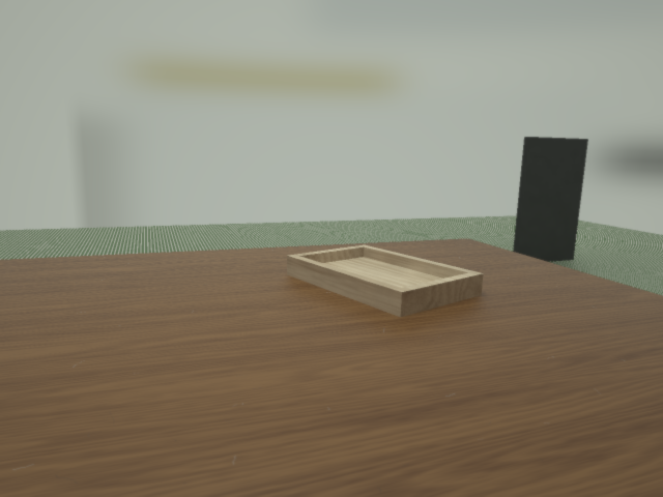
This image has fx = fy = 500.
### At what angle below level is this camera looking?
About 11 degrees

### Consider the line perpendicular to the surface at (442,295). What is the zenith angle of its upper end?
About 90 degrees

